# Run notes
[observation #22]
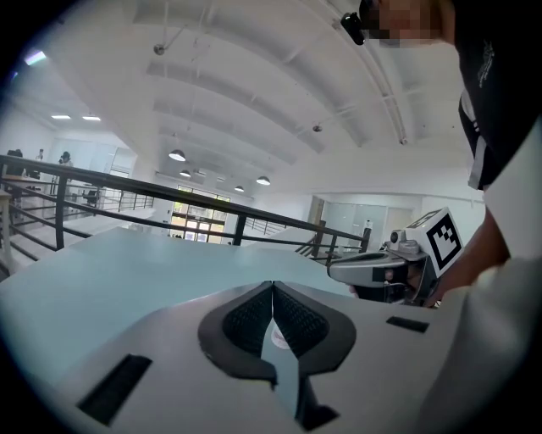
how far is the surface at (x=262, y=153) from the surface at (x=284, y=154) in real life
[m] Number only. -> 0.90
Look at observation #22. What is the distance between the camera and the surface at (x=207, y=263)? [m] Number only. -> 0.48
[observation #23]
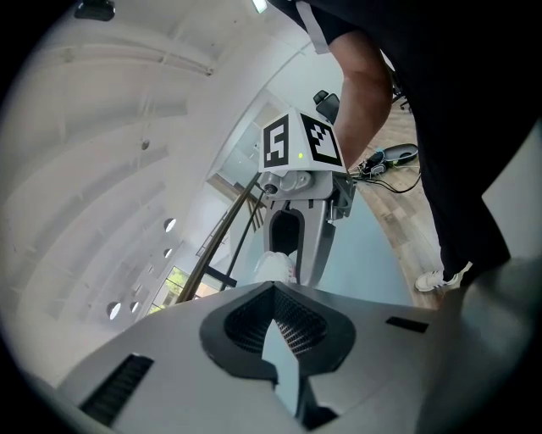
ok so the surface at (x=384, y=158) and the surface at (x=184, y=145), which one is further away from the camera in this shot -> surface at (x=184, y=145)
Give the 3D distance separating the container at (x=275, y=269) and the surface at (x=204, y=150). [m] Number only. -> 4.30
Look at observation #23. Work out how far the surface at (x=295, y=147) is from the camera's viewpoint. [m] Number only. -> 0.11
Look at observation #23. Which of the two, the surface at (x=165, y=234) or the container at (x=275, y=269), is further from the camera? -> surface at (x=165, y=234)
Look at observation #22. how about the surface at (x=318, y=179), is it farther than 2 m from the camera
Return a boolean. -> True
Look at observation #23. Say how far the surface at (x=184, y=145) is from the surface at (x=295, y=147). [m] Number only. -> 4.56
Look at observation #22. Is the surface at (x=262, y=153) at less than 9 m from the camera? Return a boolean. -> True
